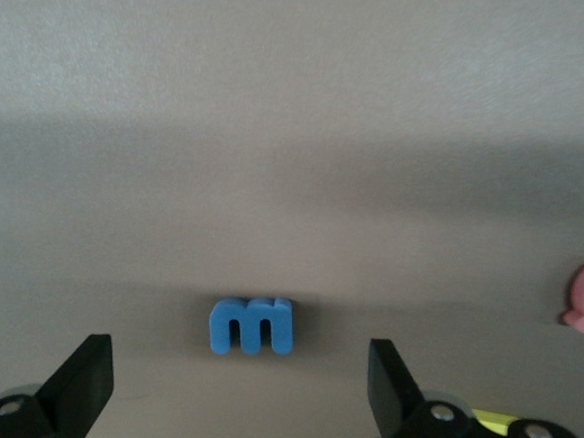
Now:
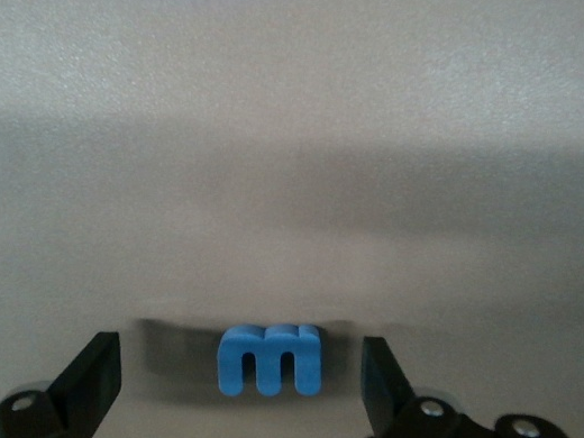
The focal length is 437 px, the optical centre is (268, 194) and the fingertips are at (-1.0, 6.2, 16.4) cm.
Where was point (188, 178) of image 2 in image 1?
[182, 171]
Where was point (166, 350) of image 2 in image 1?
[165, 315]
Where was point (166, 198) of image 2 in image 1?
[164, 189]
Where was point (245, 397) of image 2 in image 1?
[233, 354]
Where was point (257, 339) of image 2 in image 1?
[241, 309]
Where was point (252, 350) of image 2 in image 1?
[236, 317]
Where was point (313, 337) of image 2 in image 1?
[286, 307]
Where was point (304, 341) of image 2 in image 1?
[279, 311]
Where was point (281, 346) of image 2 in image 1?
[259, 314]
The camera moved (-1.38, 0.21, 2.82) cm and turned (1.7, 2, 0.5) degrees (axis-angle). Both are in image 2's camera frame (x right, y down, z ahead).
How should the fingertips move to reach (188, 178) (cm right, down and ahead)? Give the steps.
Same point in image 1: (182, 171)
Lens distortion: small
Corrected for the turn = (182, 171) rotated by (-1.7, -2, -0.5) degrees = (166, 185)
Disparity in x = 166 - 188 = -22 px
Pixels from centre = 166 - 268 = -102 px
Depth = (focal length * move right - pixels from centre * move ahead) / disparity = (437 * (-1.38) - (-102) * 2.82) / (-22) = (-603.06 - (-287.64)) / (-22) = -315.42 / (-22) = 14.3 cm
Right of the camera = (x - centre x) * depth / focal length = (188 - 268) * 14.3 / 437 = -2.6 cm
Down from the camera = (y - centre y) * depth / focal length = (178 - 194) * 14.3 / 437 = -0.5 cm
From the fingertips = (right, down, depth) - fingertips = (-2.6, -0.5, 14.3) - (-1.0, 6.2, 16.4) = (-1.6, -6.7, -2.1) cm
Is that point where the fingertips would close? no
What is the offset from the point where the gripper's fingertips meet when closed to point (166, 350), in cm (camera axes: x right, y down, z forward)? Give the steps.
Same point in image 1: (165, 315)
Lens distortion: small
Corrected for the turn = (165, 315) rotated by (-1.7, -2, -0.5) degrees = (149, 331)
Disparity in y = 331 - 350 = -19 px
Pixels from centre = 331 - 194 = 137 px
Depth = (focal length * move down - pixels from centre * move ahead) / disparity = (437 * 0.21 - 137 * 2.82) / (-19) = (91.77 - 386.34) / (-19) = -294.57 / (-19) = 15.5 cm
Right of the camera = (x - centre x) * depth / focal length = (166 - 268) * 15.5 / 437 = -3.6 cm
Down from the camera = (y - centre y) * depth / focal length = (350 - 194) * 15.5 / 437 = 5.5 cm
From the fingertips = (right, down, depth) - fingertips = (-3.6, 5.5, 15.5) - (-1.0, 6.2, 16.4) = (-2.6, -0.7, -0.9) cm
Is that point where the fingertips would close? maybe
